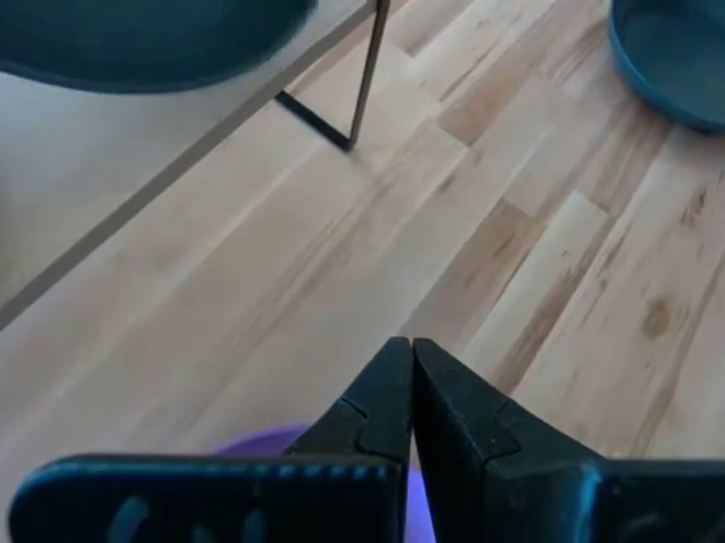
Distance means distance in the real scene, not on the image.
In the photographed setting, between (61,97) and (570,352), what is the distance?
1.113 ft

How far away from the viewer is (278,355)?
0.321 metres

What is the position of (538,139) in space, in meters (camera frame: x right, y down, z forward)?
(0.151, -0.114, 0.419)

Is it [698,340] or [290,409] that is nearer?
[290,409]

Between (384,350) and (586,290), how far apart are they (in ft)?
1.064

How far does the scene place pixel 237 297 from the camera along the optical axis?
33.0 centimetres

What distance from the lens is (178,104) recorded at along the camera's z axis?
20.7 cm

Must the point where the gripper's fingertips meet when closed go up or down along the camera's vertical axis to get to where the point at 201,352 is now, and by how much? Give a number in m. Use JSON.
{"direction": "down", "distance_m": 0.032}

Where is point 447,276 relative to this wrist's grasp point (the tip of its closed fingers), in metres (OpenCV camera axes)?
(0.051, -0.016, 0.250)

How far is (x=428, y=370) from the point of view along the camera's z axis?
86 millimetres

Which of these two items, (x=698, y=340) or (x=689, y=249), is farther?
(x=689, y=249)

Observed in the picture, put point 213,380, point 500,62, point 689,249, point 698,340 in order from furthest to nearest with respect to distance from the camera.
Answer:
1. point 500,62
2. point 689,249
3. point 698,340
4. point 213,380

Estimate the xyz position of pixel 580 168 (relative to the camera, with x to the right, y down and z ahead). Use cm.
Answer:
(18.7, -8.8, 41.5)

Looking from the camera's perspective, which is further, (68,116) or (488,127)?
(488,127)

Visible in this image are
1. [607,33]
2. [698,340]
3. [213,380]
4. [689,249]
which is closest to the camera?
[213,380]

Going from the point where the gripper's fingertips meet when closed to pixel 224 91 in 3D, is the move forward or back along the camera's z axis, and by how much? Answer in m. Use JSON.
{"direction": "forward", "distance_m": 0.103}

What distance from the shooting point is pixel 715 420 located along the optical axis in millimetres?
350

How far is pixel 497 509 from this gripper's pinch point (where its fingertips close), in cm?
5.5

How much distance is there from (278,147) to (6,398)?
0.241 metres

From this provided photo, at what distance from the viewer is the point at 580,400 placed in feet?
1.116

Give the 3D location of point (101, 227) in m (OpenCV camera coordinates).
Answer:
(-0.099, -0.017, 0.186)

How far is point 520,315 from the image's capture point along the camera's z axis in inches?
14.05

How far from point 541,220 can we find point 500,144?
75 millimetres

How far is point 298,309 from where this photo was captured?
33.4 cm

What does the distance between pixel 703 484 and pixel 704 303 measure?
0.429 meters

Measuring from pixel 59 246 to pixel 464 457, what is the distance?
0.563 feet

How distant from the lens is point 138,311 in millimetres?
317
